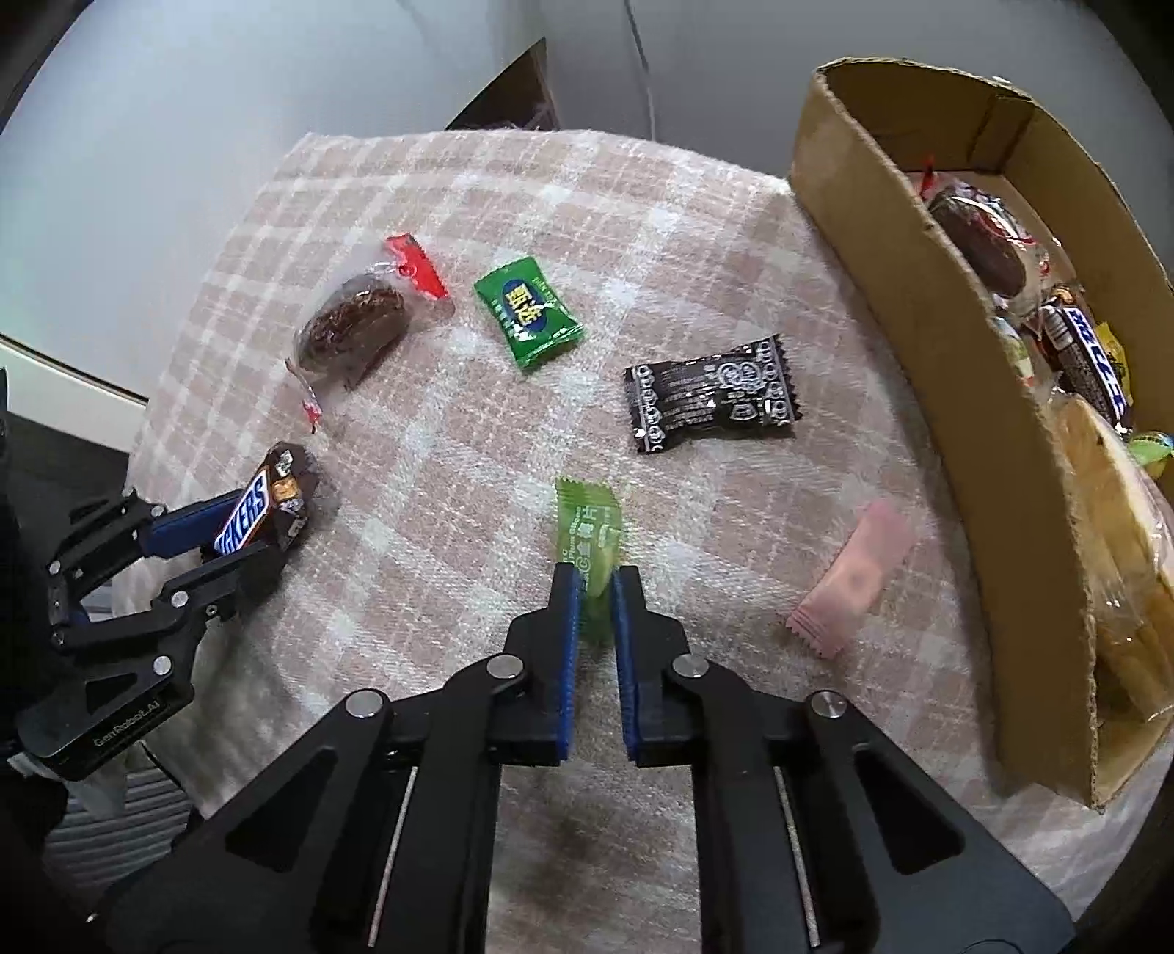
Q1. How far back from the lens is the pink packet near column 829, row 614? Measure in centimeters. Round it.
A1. About 11 centimeters

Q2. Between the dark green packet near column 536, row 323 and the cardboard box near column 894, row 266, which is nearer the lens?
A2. The cardboard box

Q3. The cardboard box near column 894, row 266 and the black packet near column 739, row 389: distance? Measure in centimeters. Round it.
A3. About 6 centimeters

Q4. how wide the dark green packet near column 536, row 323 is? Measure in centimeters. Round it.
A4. About 2 centimeters

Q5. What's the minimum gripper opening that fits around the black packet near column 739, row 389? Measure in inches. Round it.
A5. About 1 inch

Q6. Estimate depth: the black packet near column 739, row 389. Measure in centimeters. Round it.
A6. About 12 centimeters

